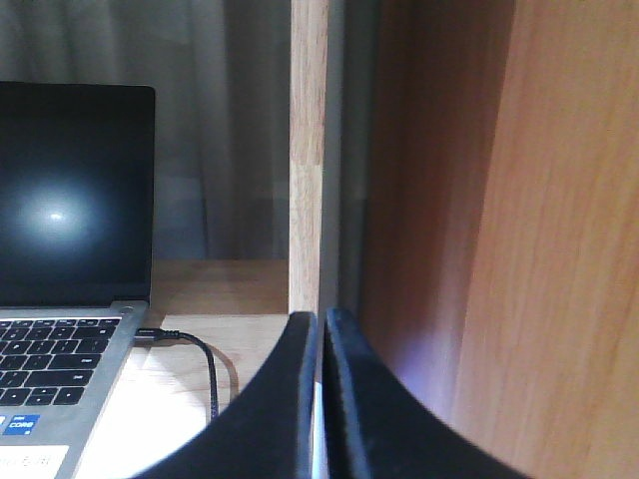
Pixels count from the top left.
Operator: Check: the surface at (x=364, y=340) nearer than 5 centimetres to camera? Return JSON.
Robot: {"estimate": false}
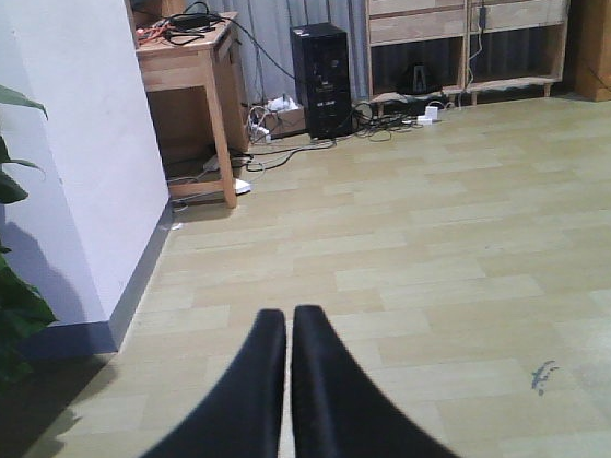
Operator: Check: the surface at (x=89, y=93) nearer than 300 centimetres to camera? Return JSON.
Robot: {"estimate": true}
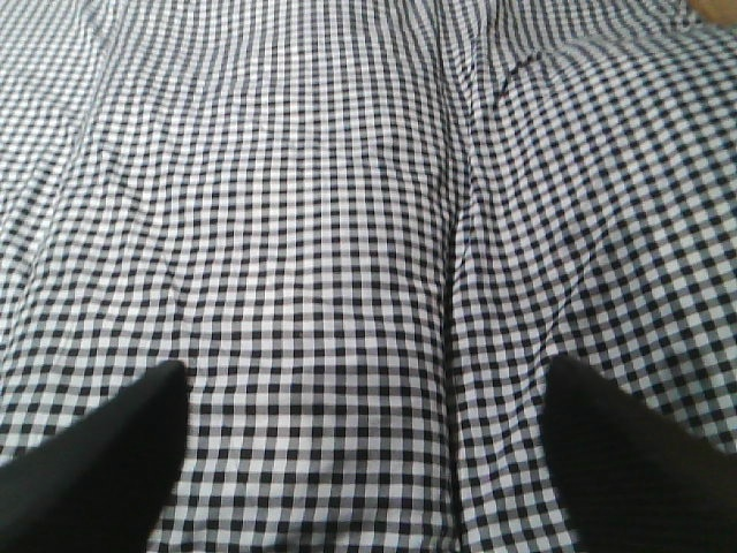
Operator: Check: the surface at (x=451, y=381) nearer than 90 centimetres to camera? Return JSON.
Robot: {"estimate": true}
